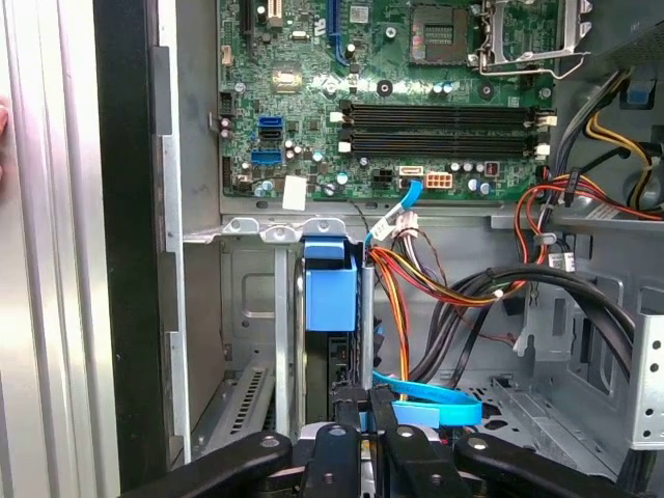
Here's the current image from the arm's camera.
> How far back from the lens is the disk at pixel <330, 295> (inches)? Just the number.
6.9
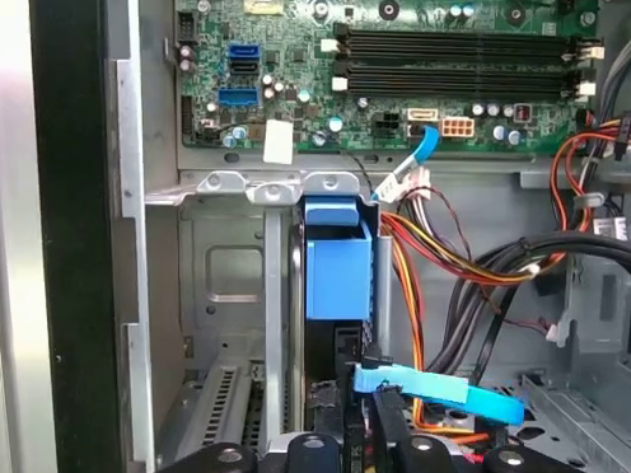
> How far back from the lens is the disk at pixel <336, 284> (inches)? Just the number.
6.5
